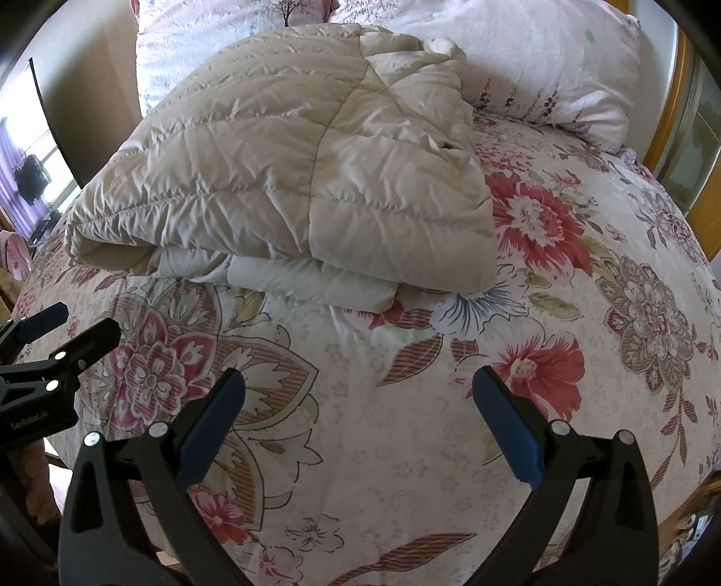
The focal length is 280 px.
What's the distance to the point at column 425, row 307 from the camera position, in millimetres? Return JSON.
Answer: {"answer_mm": 143}
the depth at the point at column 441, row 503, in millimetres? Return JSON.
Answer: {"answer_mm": 88}
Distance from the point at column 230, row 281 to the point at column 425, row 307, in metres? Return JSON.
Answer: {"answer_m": 0.104}
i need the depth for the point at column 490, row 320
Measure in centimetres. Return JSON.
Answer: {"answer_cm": 13.7}
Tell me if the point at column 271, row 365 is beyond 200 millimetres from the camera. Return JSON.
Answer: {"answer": false}
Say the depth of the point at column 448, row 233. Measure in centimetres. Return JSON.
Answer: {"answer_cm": 10.3}
